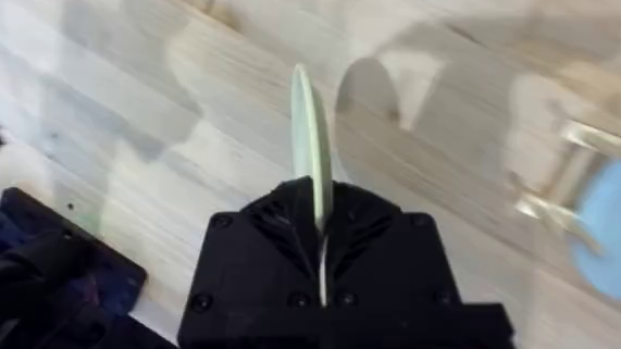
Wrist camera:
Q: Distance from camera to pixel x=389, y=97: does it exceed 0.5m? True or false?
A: false
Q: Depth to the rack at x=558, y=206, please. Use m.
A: 0.326m
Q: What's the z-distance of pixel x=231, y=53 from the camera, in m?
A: 0.369m
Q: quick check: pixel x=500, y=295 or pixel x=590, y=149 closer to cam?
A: pixel x=590, y=149
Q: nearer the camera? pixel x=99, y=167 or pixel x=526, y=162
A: pixel x=526, y=162
